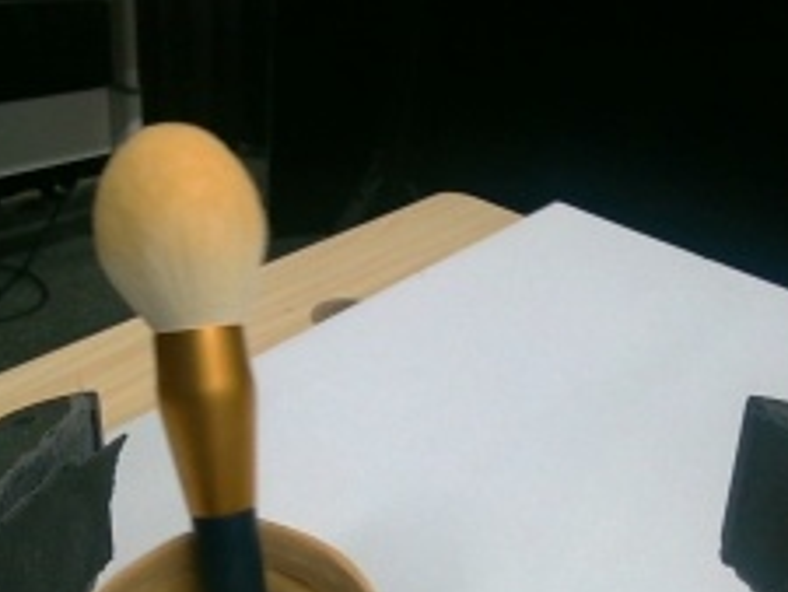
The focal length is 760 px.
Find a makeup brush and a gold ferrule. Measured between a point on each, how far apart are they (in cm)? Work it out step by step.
Makeup brush: at (176, 204), depth: about 17.6 cm
Gold ferrule: at (204, 373), depth: about 18.2 cm
Offset in the image plane: about 3.9 cm
Depth offset = 18.2 - 17.6 = 0.6 cm
Distance = sqrt(offset in the image plane^2 + depth offset^2) = sqrt(3.9^2 + 0.6^2) = 3.9 cm
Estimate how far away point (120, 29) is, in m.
1.58
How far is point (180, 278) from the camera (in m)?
0.18
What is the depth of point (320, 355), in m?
0.42
